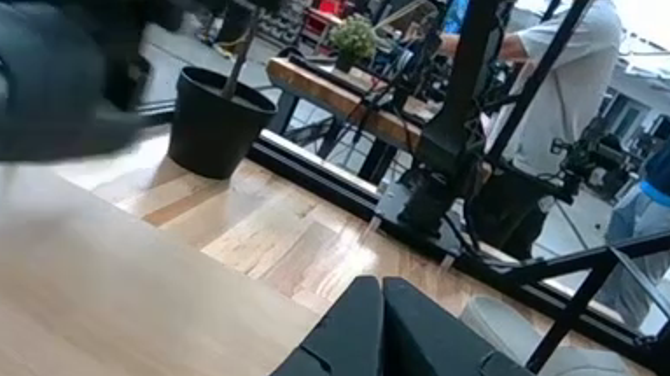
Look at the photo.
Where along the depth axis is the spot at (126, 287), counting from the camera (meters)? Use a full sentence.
Seen from the camera, the spot at (126, 287) lies at a depth of 0.340 m.
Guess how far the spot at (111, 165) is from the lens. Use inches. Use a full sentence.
From the viewpoint of this photo, the spot at (111, 165) is 23.0 in away.
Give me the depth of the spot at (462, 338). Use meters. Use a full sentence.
The distance from the camera to the spot at (462, 338) is 0.077 m.
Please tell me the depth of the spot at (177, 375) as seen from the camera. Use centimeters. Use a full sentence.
The range from the camera to the spot at (177, 375) is 29.0 cm.
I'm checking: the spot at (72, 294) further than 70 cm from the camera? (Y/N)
N.
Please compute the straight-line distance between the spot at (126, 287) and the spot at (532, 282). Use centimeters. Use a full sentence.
As the crow flies, the spot at (126, 287) to the spot at (532, 282) is 57.4 cm.
